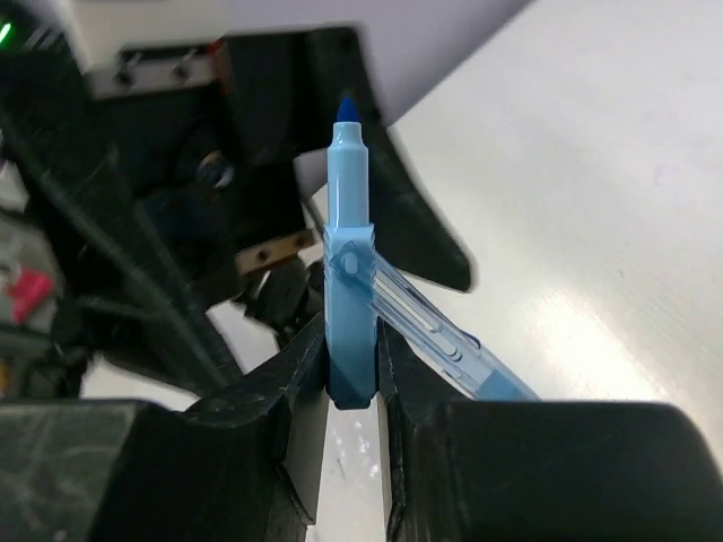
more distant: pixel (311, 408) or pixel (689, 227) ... pixel (689, 227)
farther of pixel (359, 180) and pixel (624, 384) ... pixel (624, 384)
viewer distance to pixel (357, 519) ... 43.4 centimeters
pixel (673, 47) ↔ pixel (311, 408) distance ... 59.5 centimeters
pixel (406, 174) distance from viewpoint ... 17.3 centimeters
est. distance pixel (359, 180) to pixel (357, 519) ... 42.3 centimeters
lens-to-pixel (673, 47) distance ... 48.9 centimeters
